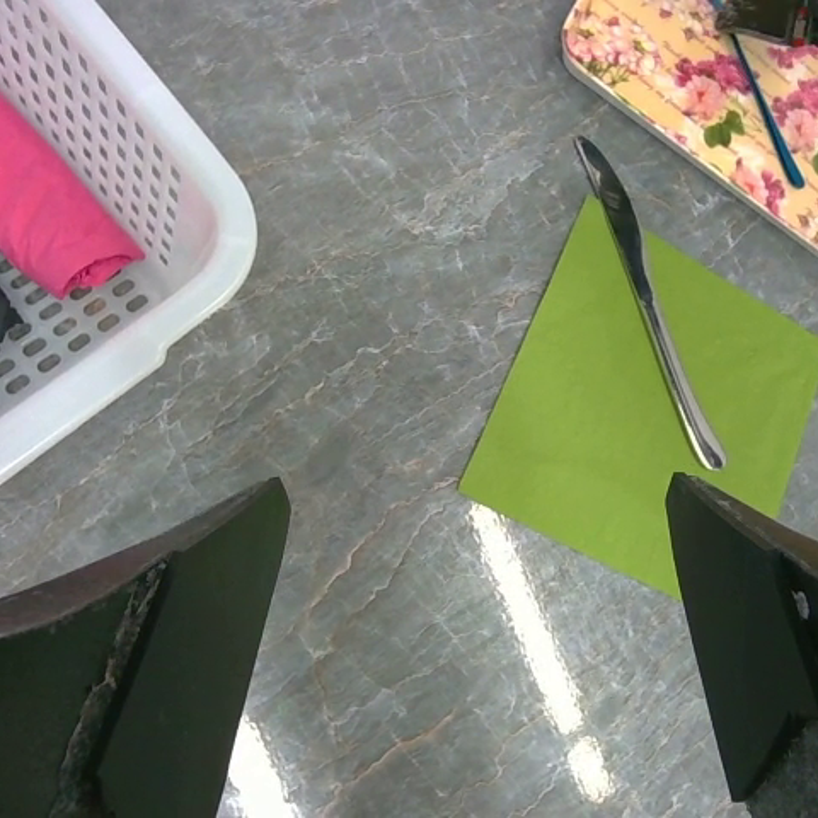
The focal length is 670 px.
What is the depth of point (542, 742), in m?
0.361
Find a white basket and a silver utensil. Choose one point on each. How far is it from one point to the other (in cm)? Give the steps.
White basket: pixel (55, 55), depth ≈ 26.0 cm
Silver utensil: pixel (607, 186), depth ≈ 41.9 cm
Difference across the image ≈ 24.7 cm
Depth difference = 41.9 - 26.0 = 15.9 cm
Total distance = sqrt(difference across the image^2 + depth difference^2) = sqrt(24.7^2 + 15.9^2) = 29.4 cm
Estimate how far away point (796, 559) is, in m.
0.095
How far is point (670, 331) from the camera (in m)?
0.418
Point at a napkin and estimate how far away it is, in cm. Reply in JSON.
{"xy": [581, 447], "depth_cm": 39.1}
